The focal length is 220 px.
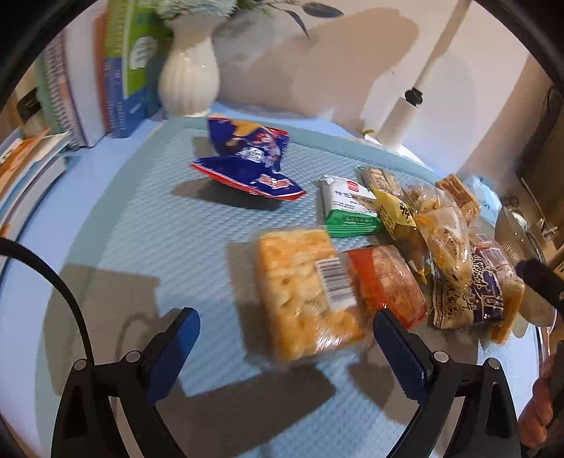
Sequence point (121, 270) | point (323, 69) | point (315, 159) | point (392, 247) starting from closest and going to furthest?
point (121, 270) < point (392, 247) < point (315, 159) < point (323, 69)

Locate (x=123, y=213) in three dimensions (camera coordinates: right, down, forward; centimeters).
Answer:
(-13.3, -3.0, 14.3)

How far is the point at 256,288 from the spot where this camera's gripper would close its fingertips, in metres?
0.02

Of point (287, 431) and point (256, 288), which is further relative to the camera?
point (256, 288)

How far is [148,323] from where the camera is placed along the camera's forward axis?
109 mm

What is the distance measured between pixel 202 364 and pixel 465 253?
8.38 inches

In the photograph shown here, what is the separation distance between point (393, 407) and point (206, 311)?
0.493 ft

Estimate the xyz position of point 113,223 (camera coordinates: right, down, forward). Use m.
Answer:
(-0.137, -0.021, 0.136)

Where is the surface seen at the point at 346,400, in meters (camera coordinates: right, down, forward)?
(0.041, 0.099, 0.112)

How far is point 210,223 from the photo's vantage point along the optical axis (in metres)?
0.16

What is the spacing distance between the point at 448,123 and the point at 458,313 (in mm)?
428

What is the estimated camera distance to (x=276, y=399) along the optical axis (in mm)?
105

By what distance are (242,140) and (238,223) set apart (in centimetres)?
6.9

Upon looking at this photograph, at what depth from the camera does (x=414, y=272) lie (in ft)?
0.52

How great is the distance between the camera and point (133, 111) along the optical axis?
207mm

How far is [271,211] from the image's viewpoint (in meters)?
0.18

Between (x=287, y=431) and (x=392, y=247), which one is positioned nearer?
(x=287, y=431)

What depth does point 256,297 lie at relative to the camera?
13.8 cm

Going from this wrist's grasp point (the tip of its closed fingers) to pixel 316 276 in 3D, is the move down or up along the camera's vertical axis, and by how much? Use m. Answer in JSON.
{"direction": "up", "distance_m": 0.019}

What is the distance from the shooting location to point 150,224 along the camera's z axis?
0.15m

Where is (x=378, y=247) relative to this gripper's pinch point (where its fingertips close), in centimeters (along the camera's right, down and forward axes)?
(7.4, -3.6, 2.6)

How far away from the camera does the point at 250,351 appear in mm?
118

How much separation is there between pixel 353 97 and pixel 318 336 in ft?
1.36

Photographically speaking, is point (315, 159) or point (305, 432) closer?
point (305, 432)

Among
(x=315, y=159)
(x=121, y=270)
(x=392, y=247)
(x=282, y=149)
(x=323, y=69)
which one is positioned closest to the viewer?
(x=121, y=270)

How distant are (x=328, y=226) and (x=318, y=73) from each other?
31.7 centimetres

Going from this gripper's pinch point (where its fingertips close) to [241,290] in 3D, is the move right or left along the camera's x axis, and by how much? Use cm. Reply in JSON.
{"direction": "left", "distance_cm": 2.7}
